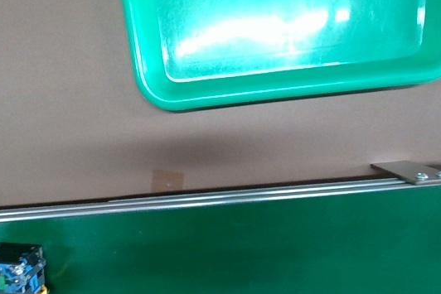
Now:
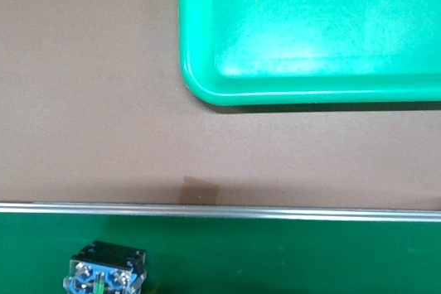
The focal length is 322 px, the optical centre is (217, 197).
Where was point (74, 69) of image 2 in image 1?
[41, 86]
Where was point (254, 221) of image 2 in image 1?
[209, 209]
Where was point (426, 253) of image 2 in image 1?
[341, 218]
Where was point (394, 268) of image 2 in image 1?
[319, 232]
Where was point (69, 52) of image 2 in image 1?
[34, 71]
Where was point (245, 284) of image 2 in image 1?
[209, 256]
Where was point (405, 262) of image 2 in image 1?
[327, 226]
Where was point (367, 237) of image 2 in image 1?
[297, 211]
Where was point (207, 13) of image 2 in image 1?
[153, 27]
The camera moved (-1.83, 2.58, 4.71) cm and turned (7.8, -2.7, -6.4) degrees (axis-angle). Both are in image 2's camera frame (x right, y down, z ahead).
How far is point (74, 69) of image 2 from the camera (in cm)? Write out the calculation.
Same point in image 1: (41, 86)
Lens distortion: small
Corrected for the turn = (41, 86) rotated by (-7.8, 2.7, 6.4) degrees = (77, 118)
Parallax in y = 118 − 69 = 49 px
Pixels from centre = 118 − 197 = -79 px
Depth = (focal length × move down − pixels from centre × move ahead) / parallax = (322 × 2.58 − (-79) × 4.71) / 49 = (830.76 − (-372.09)) / 49 = 1202.85 / 49 = 24.5 cm
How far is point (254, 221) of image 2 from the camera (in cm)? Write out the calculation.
Same point in image 1: (209, 209)
Lens distortion: small
Corrected for the turn = (209, 209) rotated by (-7.8, 2.7, 6.4) degrees = (220, 253)
Parallax in x = 220 − 254 = -34 px
Pixels from centre = 220 − 217 = 3 px
Depth = (focal length × move right − pixels from centre × move ahead) / parallax = (322 × (-1.83) − 3 × 4.71) / (-34) = (-589.26 − 14.13) / (-34) = -603.39 / (-34) = 17.7 cm
